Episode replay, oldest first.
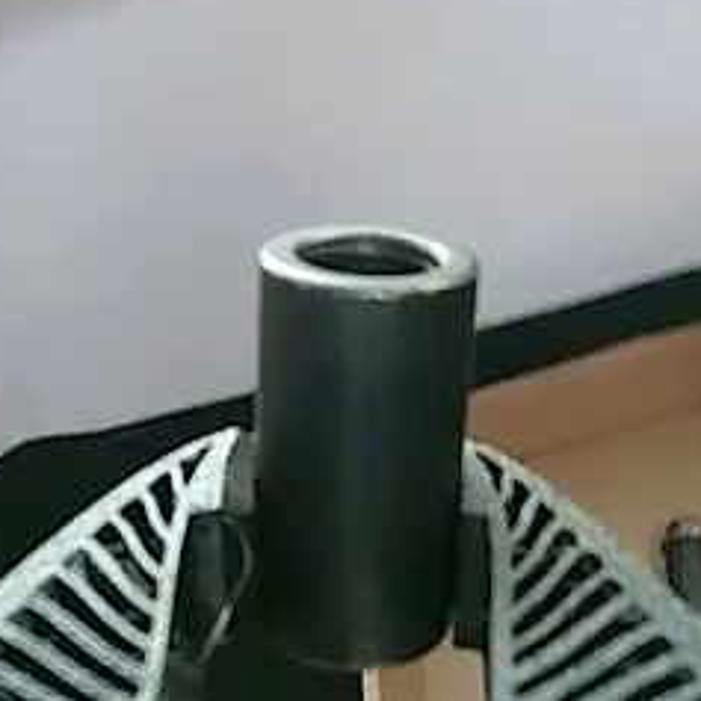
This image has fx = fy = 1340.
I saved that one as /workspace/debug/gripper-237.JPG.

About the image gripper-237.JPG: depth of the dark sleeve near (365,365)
0.119 metres
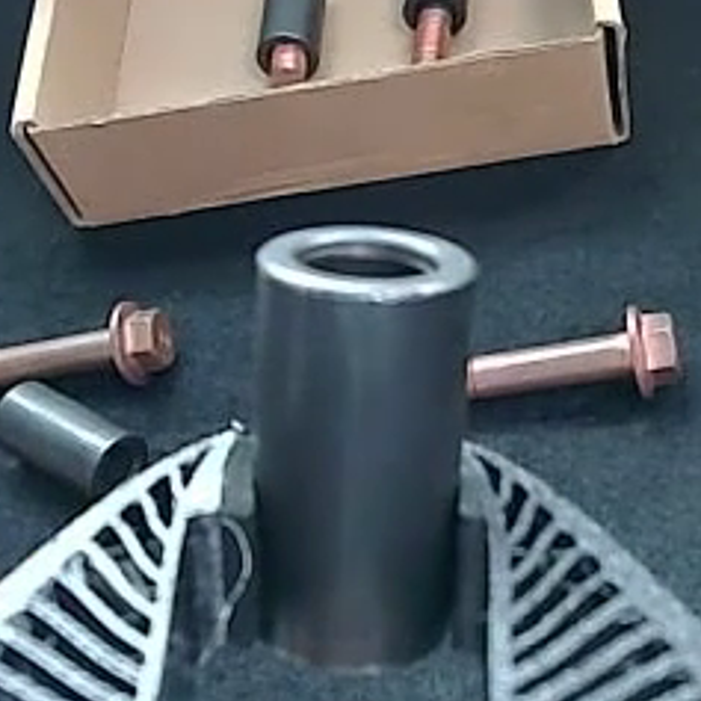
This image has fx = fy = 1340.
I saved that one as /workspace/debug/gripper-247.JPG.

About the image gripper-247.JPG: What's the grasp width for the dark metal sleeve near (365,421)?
0.019 metres
